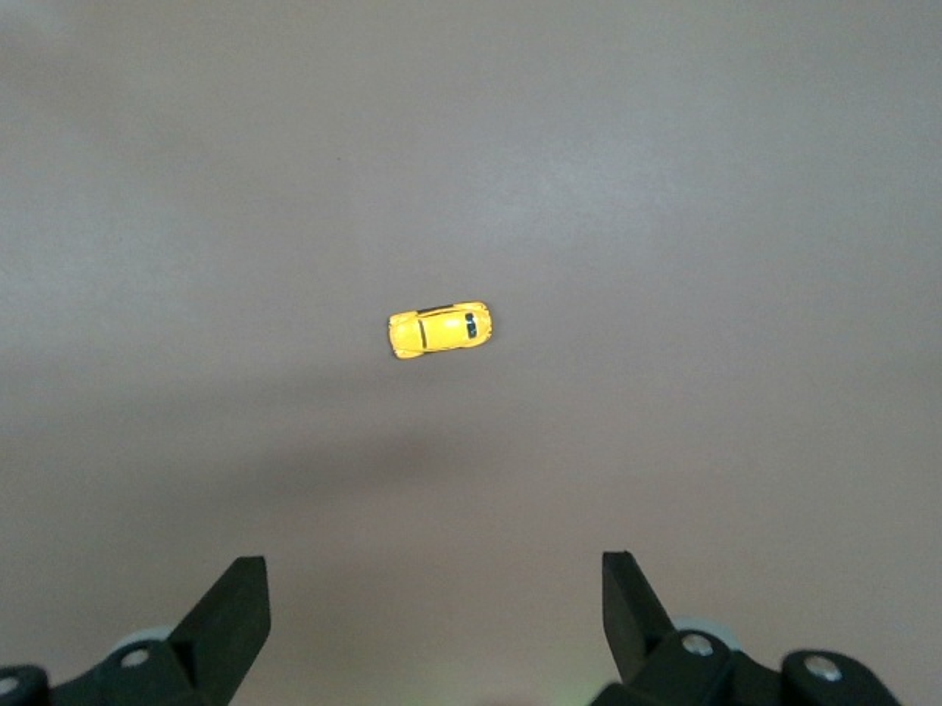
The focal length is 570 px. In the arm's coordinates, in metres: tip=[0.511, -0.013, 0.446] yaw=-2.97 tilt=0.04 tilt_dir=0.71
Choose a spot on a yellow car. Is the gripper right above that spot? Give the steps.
Yellow car: at (449, 327)
Spot straight below the gripper: (476, 353)
Gap right in the image: about -0.025 m
Gap up in the image: about 0.032 m
Image right, in the arm's axes = (cos(yaw), sin(yaw)) = (cos(-2.97), sin(-2.97)) = (-0.985, -0.171)
Image up, in the arm's axes = (-sin(yaw), cos(yaw)) = (0.171, -0.985)
Move = gap right * image right + gap up * image up = -0.025 * (-0.985, -0.171) + 0.032 * (0.171, -0.985) = (0.030, -0.027) m
Goal = tip + move = (0.511, -0.013) + (0.030, -0.027) = (0.541, -0.040) m
Distance to move = sqrt(0.030^2 + (-0.027)^2) = 0.040 m
Lined up (within 0.02 m)? 0.040 >= 0.02, so no
